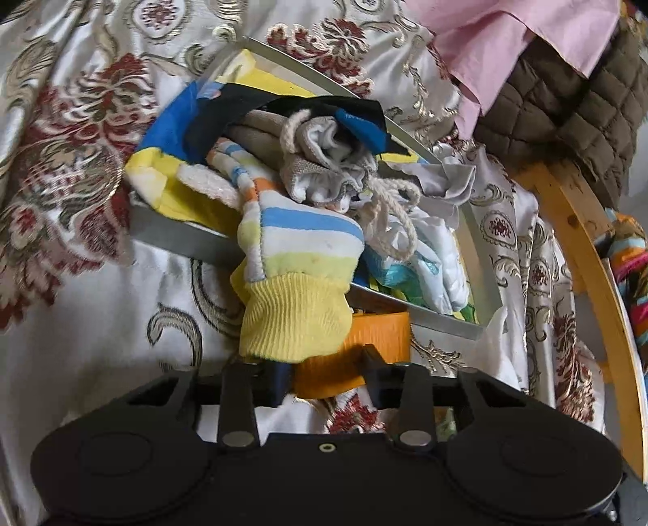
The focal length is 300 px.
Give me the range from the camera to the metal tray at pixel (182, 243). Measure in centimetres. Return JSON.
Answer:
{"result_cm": 14.2}
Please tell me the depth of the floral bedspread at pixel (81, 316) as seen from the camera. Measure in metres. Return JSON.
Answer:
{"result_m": 0.100}
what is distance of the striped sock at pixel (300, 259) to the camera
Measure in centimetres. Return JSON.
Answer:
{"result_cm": 11.9}
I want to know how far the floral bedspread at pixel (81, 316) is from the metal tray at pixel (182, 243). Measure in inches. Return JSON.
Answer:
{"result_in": 2.5}
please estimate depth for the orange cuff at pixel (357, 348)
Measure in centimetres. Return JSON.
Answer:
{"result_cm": 15.0}
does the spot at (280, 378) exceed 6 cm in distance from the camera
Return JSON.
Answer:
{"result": true}
